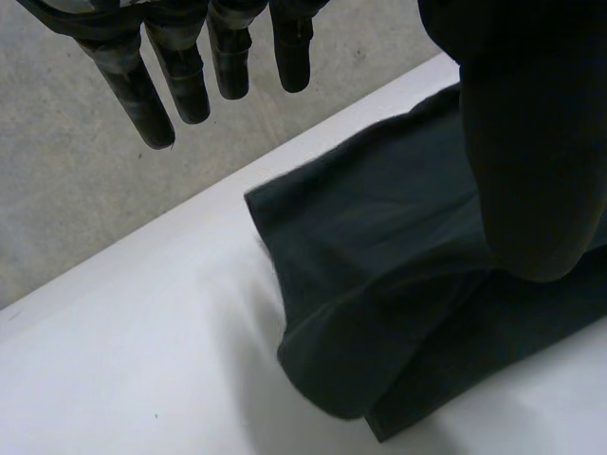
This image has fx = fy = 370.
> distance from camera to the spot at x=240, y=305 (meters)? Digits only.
0.279
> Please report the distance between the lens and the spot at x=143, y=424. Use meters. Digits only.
0.216
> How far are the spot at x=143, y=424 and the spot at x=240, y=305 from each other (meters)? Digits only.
0.097
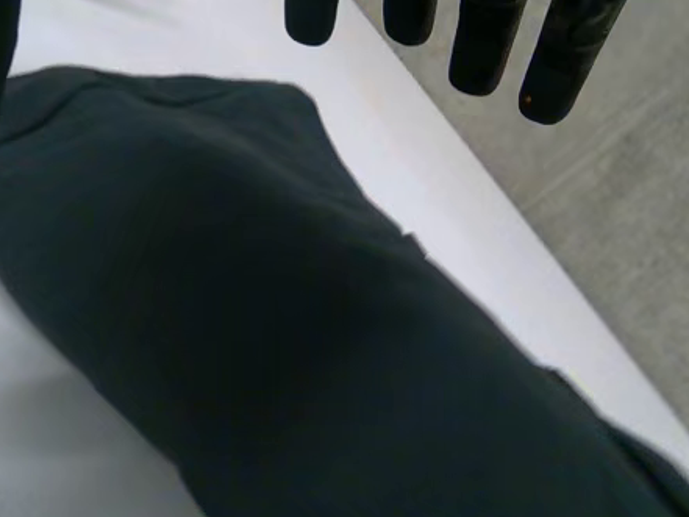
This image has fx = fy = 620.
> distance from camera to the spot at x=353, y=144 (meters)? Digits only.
0.447
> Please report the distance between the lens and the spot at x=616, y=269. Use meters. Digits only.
0.582
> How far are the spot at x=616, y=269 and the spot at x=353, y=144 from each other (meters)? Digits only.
0.291
